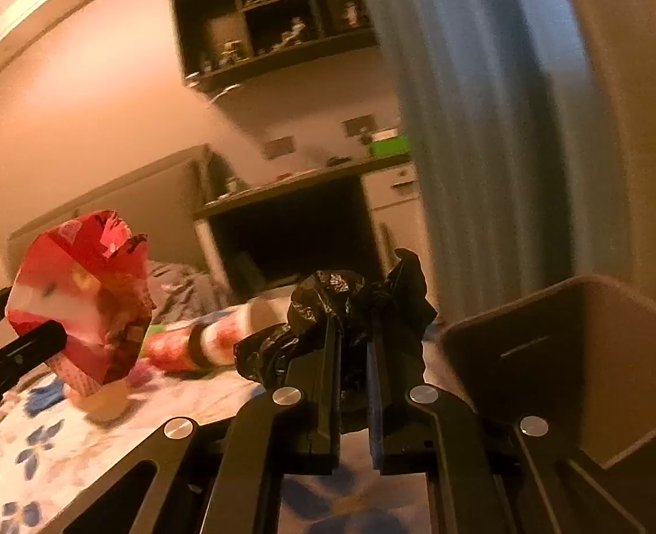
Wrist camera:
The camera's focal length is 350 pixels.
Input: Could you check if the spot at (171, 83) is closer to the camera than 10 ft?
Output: yes
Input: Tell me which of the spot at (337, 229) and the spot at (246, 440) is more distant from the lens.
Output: the spot at (337, 229)
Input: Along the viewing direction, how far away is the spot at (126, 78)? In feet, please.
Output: 5.5 ft
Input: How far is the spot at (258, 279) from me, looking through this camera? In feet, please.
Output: 5.7 ft
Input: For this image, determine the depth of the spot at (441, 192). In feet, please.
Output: 3.4 ft
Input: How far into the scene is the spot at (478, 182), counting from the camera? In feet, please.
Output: 2.5 ft
